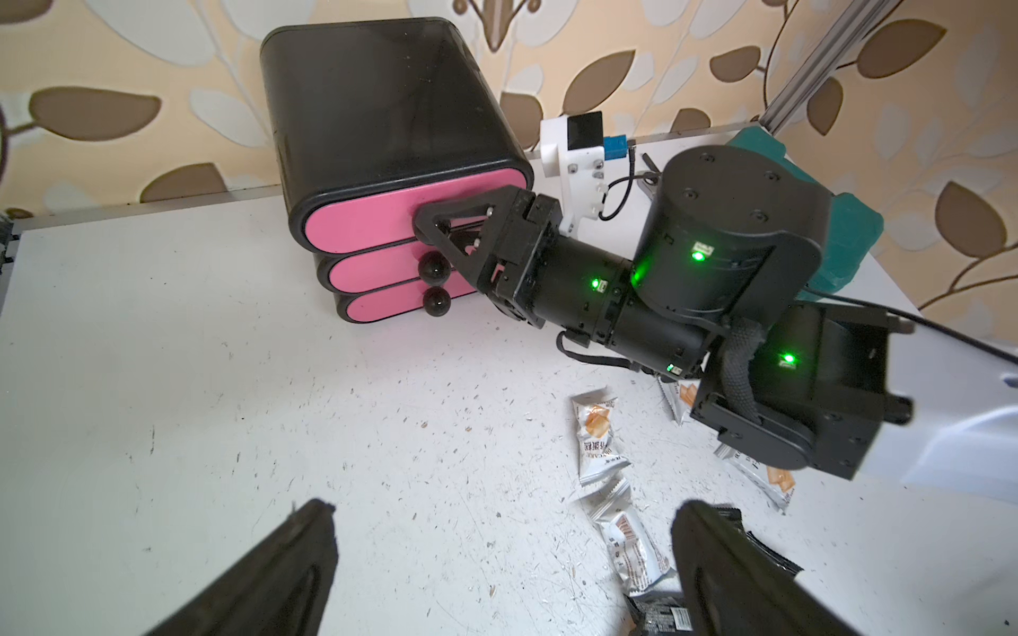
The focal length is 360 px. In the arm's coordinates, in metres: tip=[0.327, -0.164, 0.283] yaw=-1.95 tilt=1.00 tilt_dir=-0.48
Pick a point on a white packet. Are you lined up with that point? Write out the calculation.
White packet: pixel (591, 405)
Spot straight below the gripper: (463, 528)
Error right in the image ≈ 0.128 m
Error up in the image ≈ 0.107 m
Image right, in the arm's axes = (cos(yaw), sin(yaw)) = (cos(-1.95), sin(-1.95)) = (-0.370, -0.929)
Image up, in the arm's axes = (-sin(yaw), cos(yaw)) = (0.929, -0.370)
Move = error right × image right + error up × image up = 0.128 × (-0.370, -0.929) + 0.107 × (0.929, -0.370) = (0.052, -0.159) m
Goal = tip + move = (0.327, -0.164) + (0.052, -0.159) = (0.379, -0.323) m
Length of the move = √(0.052² + (-0.159)²) = 0.167 m
Lined up (within 0.02 m)? 0.167 ≥ 0.02, so no
